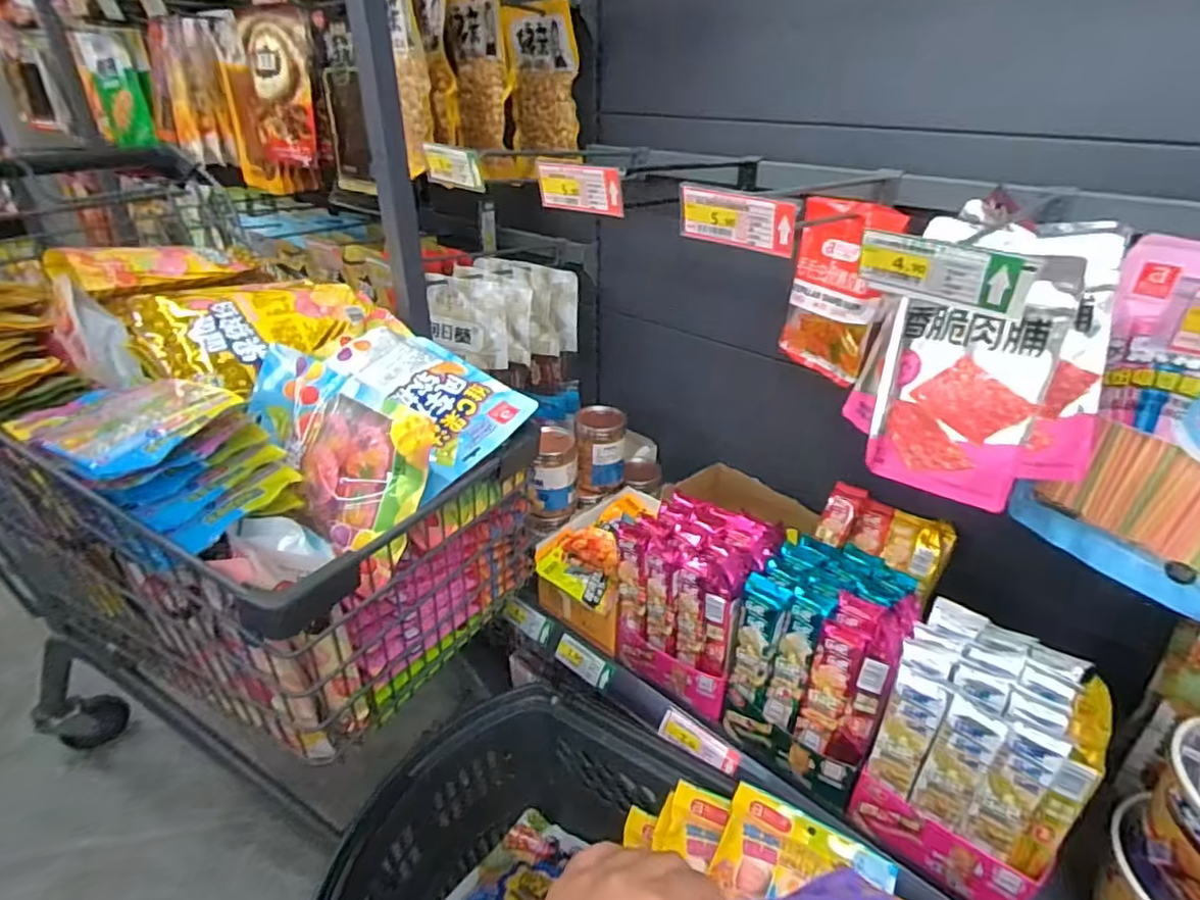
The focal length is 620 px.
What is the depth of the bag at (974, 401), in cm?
50.0
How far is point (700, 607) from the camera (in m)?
0.696
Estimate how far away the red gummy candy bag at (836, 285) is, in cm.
69.0
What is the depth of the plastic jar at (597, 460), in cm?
97.1
